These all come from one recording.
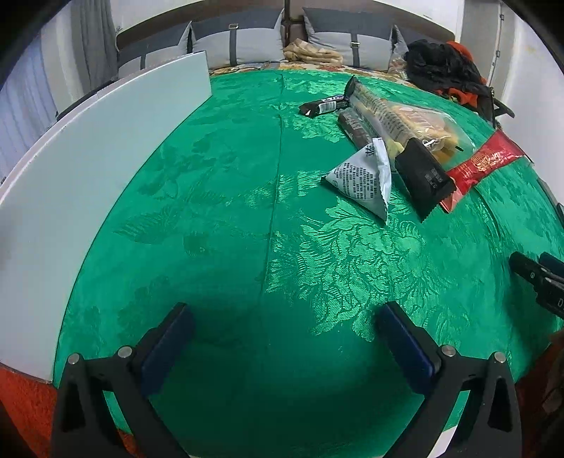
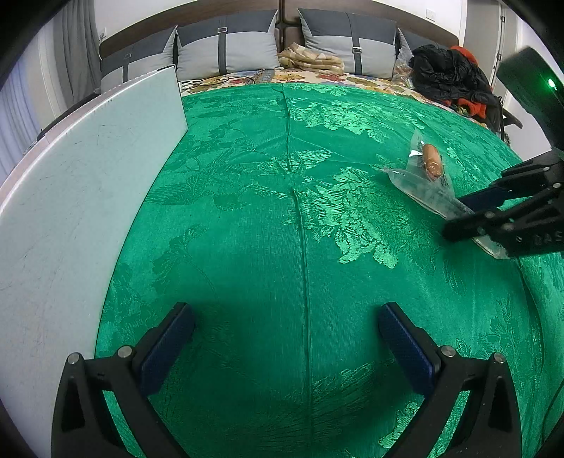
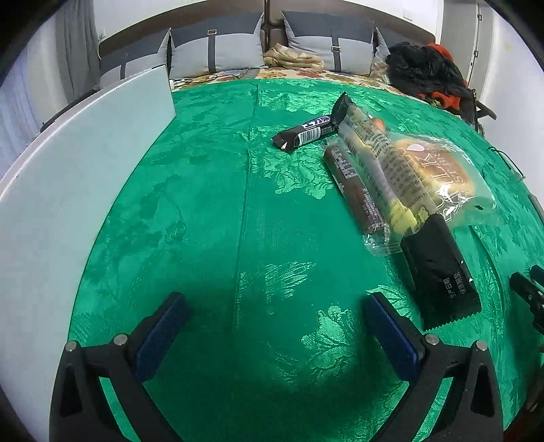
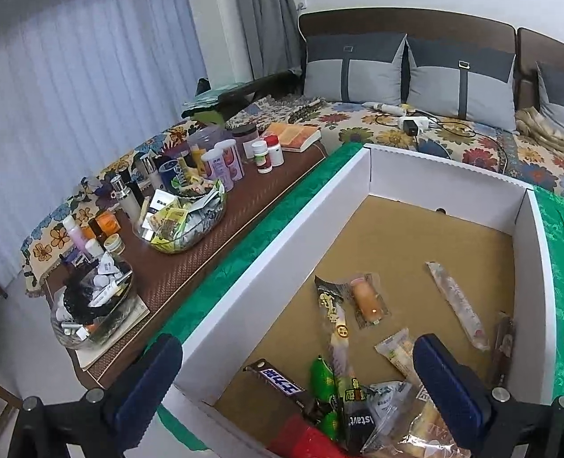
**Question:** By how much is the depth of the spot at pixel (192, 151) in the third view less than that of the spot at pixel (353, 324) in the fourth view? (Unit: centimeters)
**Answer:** 9.7 centimeters.

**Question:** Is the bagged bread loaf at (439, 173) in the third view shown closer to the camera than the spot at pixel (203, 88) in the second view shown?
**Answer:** Yep.

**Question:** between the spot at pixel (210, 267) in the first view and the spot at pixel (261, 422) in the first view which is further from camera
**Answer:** The spot at pixel (210, 267) in the first view.

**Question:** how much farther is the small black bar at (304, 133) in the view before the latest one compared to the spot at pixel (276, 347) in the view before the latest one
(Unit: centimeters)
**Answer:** Approx. 10.2 centimeters.

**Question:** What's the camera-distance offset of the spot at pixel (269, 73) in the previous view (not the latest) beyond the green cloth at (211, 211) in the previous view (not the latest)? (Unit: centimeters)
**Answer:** Approx. 63.2 centimeters.

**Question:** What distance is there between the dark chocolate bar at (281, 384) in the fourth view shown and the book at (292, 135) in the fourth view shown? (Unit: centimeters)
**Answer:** Approx. 86.3 centimeters.

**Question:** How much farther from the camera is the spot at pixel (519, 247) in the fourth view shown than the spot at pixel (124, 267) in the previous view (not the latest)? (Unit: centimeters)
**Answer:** 17.7 centimeters.

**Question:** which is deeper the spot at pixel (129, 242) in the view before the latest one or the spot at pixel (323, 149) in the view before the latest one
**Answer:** The spot at pixel (323, 149) in the view before the latest one.

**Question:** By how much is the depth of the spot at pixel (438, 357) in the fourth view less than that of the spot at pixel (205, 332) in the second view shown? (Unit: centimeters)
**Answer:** 3.0 centimeters.

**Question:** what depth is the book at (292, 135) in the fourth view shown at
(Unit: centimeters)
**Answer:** Approx. 94.7 centimeters.

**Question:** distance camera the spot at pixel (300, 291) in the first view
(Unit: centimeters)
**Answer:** Approx. 11.7 centimeters.

